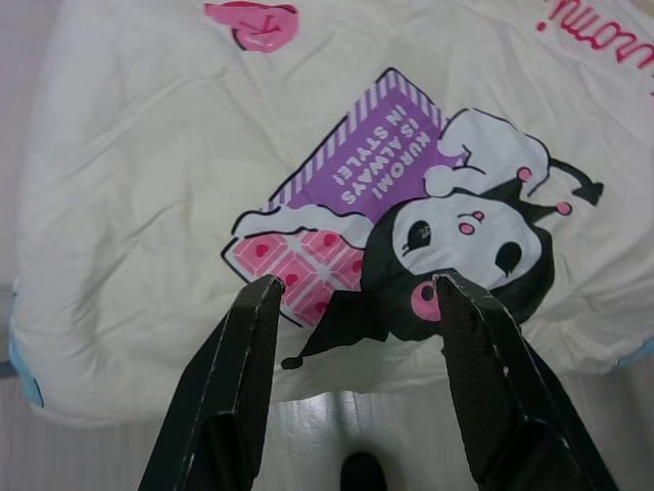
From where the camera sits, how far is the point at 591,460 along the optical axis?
6.2 centimetres

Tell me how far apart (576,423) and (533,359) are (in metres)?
0.013

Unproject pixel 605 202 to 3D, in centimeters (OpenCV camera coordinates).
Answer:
(20.0, -3.2, 30.4)

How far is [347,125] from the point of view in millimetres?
297

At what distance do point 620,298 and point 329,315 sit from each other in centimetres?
23.1

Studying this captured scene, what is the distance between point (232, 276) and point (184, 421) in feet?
0.746

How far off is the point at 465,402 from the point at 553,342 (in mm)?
316

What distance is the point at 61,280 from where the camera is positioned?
27.4 centimetres

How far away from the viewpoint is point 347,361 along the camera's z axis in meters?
0.346

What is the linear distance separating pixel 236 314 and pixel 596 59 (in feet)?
1.249

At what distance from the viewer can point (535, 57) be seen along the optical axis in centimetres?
33.9

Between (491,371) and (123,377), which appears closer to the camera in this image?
(491,371)

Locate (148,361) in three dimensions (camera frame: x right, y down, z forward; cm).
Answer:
(-12.9, 8.2, 29.7)

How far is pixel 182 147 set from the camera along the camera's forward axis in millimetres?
286

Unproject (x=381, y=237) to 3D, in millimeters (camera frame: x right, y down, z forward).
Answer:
(36, -6, 290)

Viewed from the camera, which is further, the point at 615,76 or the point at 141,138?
the point at 615,76

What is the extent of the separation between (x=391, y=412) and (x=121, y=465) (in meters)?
0.450

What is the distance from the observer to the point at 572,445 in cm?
6.3

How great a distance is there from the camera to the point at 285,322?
0.297 metres

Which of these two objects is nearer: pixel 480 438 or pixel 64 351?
pixel 480 438

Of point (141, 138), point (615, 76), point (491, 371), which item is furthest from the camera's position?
point (615, 76)

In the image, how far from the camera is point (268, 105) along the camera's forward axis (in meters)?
0.298

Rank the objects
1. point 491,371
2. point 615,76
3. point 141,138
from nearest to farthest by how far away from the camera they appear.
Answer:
1. point 491,371
2. point 141,138
3. point 615,76
